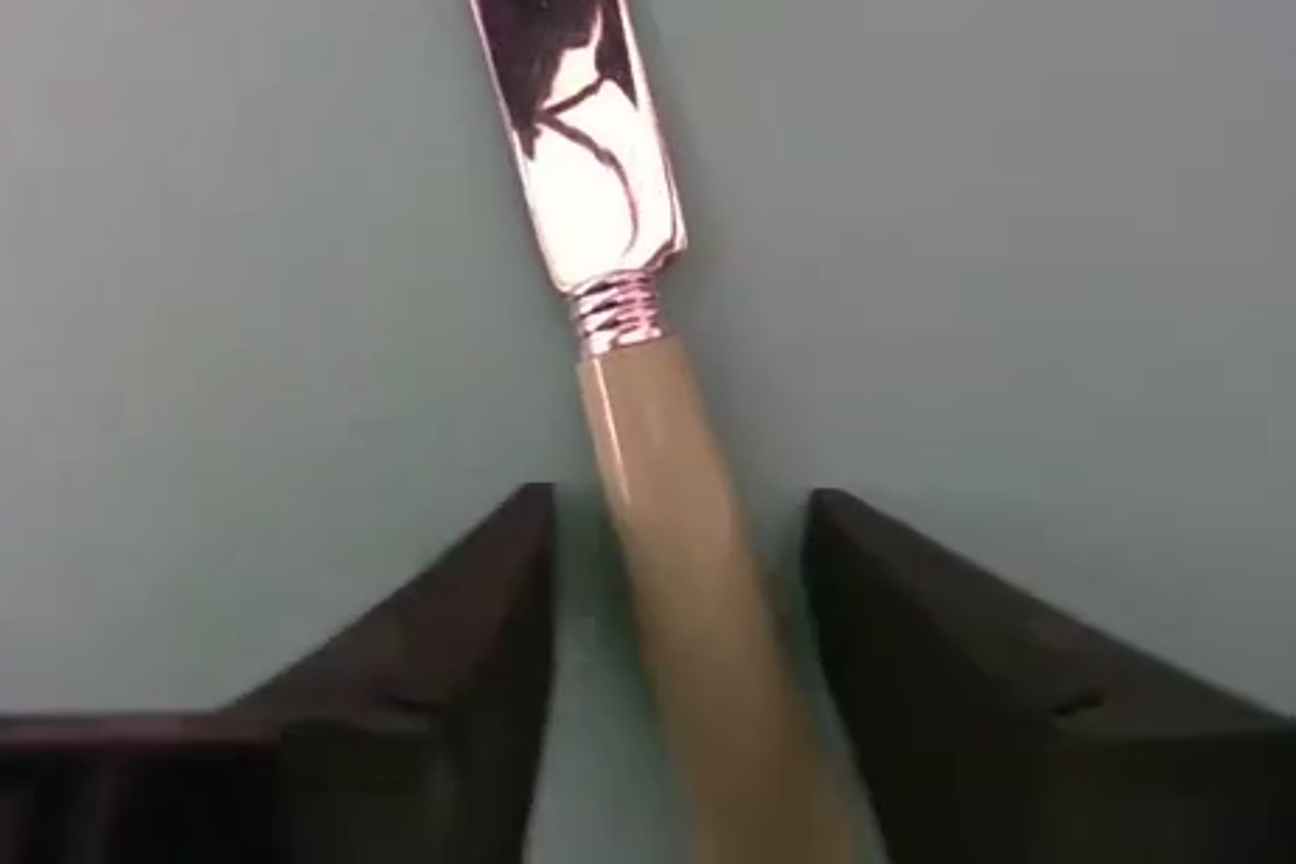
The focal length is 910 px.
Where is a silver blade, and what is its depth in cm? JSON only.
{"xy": [579, 108], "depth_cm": 10.5}
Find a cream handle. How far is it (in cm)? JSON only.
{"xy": [677, 584], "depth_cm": 9.9}
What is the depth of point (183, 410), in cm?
10.6
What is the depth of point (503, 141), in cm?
10.9
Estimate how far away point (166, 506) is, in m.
0.10
